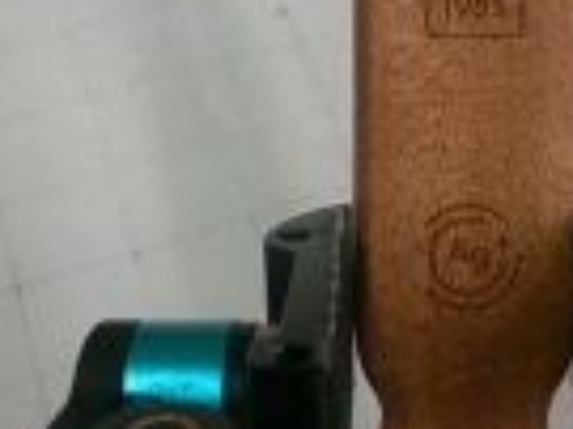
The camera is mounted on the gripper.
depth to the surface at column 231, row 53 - 8.3 inches
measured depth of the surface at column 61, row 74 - 8.3 inches
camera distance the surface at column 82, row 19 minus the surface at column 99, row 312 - 1.3 inches
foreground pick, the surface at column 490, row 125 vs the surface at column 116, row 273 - the surface at column 490, row 125
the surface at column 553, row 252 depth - 4.1 inches
